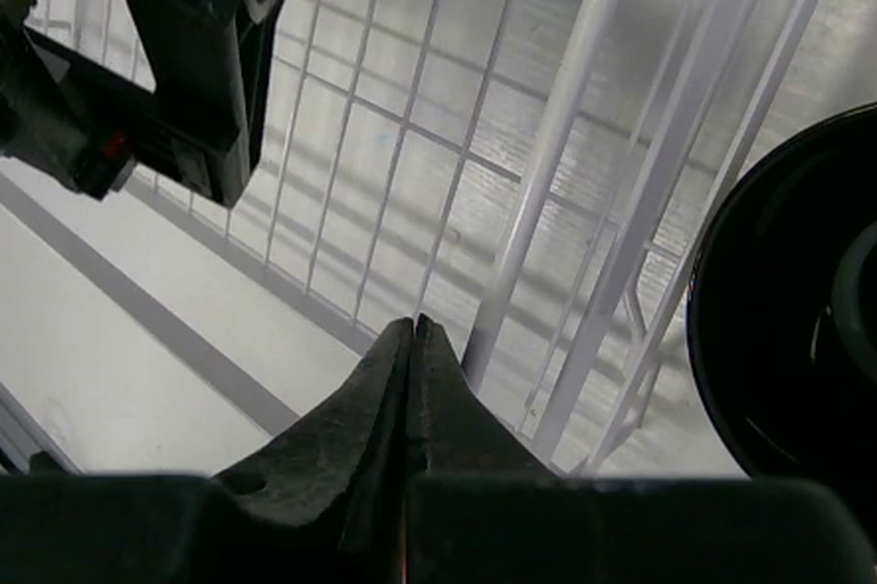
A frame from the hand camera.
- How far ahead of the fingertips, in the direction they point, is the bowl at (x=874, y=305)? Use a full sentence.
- The bowl at (x=874, y=305) lies ahead of the gripper tips, along the gripper axis, by 1.7 inches.
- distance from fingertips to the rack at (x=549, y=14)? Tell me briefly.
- Straight-line range from the fingertips to the rack: 6.6 inches.
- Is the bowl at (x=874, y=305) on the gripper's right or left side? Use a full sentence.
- In this image, the bowl at (x=874, y=305) sits on the gripper's right.
